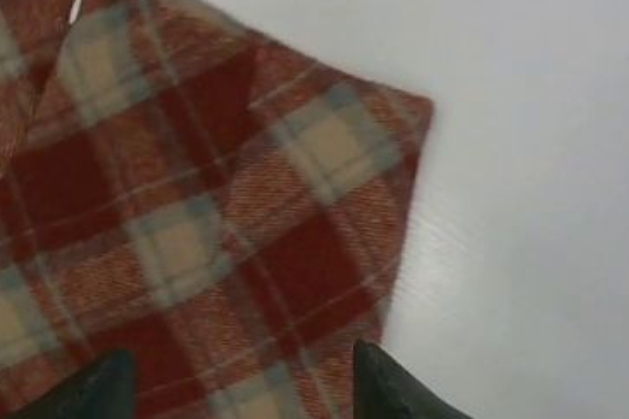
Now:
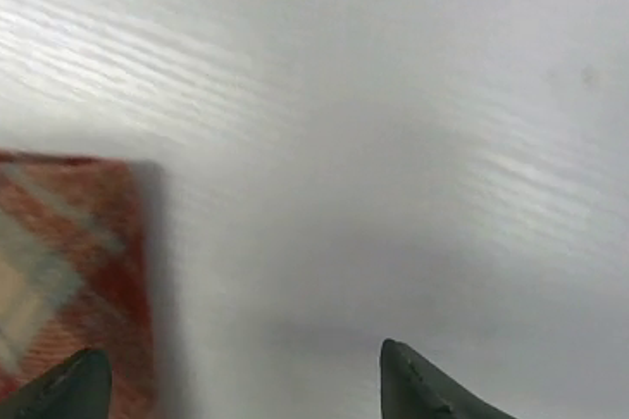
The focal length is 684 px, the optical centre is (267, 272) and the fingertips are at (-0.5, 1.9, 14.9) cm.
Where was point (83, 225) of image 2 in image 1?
[412, 127]
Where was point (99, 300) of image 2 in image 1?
[404, 171]
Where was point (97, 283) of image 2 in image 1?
[408, 161]
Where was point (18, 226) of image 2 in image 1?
[372, 117]
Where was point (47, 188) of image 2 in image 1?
[398, 101]
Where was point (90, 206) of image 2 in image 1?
[420, 117]
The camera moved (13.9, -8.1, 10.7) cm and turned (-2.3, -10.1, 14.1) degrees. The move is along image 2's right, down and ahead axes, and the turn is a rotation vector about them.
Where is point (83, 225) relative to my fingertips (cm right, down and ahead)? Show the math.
Same point in image 1: (412, 127)
Lens distortion: small
With the camera's turn undone = (412, 127) rotated by (2.3, 10.1, -14.1) degrees = (499, 42)
Parallax in x = 499 − 83 = 416 px
Pixels from centre = 499 − 267 = 232 px
Depth = (focal length × move right − pixels from centre × move ahead) / parallax = (684 × 13.9 − 232 × 10.7) / 416 = (9507.6 − 2482.4) / 416 = 7025.2 / 416 = 16.9 cm
Right of the camera = (x − centre x) × depth / focal length = (83 − 267) × 16.9 / 684 = -4.5 cm
Down from the camera = (y − centre y) × depth / focal length = (225 − 272) × 16.9 / 684 = -1.2 cm
From the fingertips = (right, down, depth) − fingertips = (-4.5, -1.2, 16.9) − (-0.5, 1.9, 14.9) = (-4.0, -3.1, 2.0) cm
Is that point where the fingertips would close? no
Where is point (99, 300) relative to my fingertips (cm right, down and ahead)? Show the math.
Same point in image 1: (404, 171)
Lens distortion: small
With the camera's turn undone = (404, 171) rotated by (2.3, 10.1, -14.1) degrees = (501, 90)
Parallax in x = 501 − 99 = 402 px
Pixels from centre = 501 − 267 = 234 px
Depth = (focal length × move right − pixels from centre × move ahead) / parallax = (684 × 13.9 − 234 × 10.7) / 402 = (9507.6 − 2503.8) / 402 = 7003.8 / 402 = 17.4 cm
Right of the camera = (x − centre x) × depth / focal length = (99 − 267) × 17.4 / 684 = -4.3 cm
Down from the camera = (y − centre y) × depth / focal length = (300 − 272) × 17.4 / 684 = 0.7 cm
From the fingertips = (right, down, depth) − fingertips = (-4.3, 0.7, 17.4) − (-0.5, 1.9, 14.9) = (-3.8, -1.2, 2.5) cm
Is that point where the fingertips would close? no
